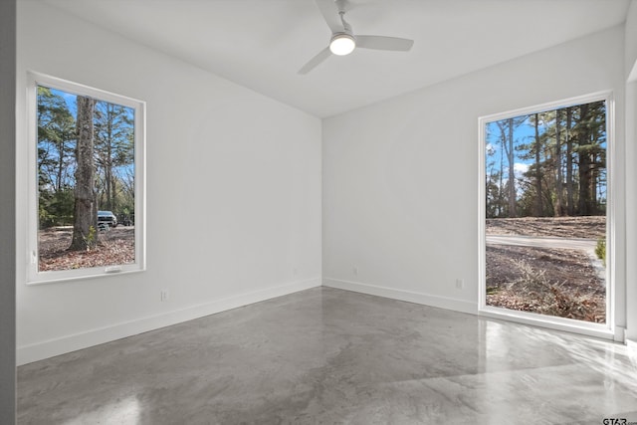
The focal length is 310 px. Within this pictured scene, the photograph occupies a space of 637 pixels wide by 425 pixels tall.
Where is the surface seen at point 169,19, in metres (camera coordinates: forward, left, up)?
(2.90, 1.39, 1.80)

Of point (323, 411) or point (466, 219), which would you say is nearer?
point (323, 411)

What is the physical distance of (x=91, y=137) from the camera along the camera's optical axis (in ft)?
10.1

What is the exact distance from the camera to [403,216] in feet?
15.3

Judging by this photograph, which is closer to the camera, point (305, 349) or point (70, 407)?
point (70, 407)

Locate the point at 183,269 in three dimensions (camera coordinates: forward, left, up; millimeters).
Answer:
(3725, 1617, -680)

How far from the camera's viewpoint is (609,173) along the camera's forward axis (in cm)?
314

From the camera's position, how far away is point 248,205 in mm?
4465

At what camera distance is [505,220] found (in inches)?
153

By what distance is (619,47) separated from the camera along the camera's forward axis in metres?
3.05

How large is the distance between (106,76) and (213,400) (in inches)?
124

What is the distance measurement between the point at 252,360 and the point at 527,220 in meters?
3.46

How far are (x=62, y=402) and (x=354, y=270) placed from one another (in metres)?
3.92

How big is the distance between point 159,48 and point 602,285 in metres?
5.36

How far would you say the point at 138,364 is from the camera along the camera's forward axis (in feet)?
8.52

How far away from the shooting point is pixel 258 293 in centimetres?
455

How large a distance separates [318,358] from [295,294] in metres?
2.31

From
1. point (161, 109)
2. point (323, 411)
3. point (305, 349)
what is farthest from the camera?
point (161, 109)

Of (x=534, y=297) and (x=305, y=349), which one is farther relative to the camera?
(x=534, y=297)

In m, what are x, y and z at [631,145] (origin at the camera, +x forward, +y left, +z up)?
(2.93, -2.95, 0.63)

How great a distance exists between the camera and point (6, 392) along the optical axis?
0.96 meters

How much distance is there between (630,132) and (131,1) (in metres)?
4.68

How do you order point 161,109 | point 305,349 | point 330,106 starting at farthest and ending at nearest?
point 330,106, point 161,109, point 305,349
